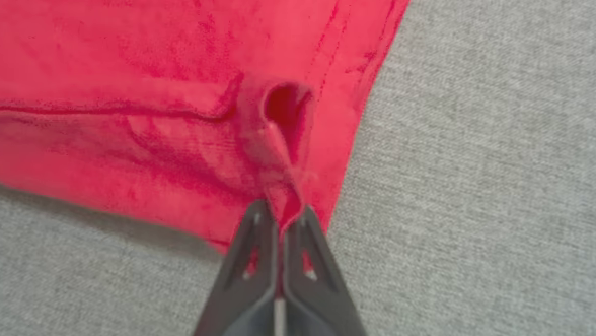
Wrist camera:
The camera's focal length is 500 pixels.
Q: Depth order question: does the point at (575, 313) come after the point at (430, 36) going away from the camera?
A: no
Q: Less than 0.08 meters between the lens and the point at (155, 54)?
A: no
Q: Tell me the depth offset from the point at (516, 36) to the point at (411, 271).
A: -0.025 meters
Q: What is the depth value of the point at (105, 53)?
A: 0.151 meters
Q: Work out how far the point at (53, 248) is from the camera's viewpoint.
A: 0.143 meters
